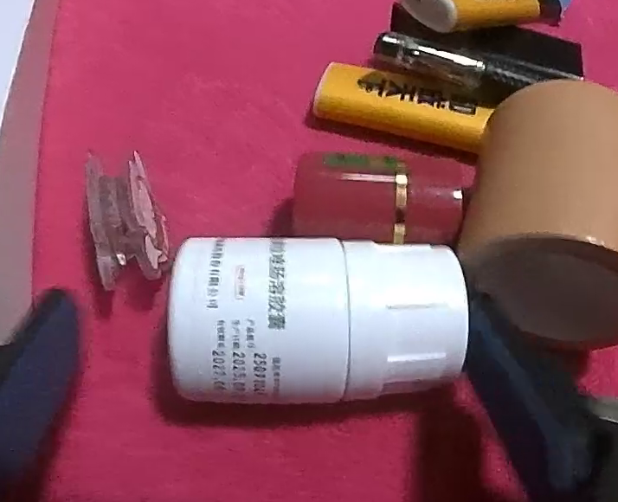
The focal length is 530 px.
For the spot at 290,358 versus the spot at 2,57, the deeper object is the spot at 2,57.
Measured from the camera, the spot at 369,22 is 20.2 centimetres away.
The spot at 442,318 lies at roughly 10.1 centimetres from the camera.
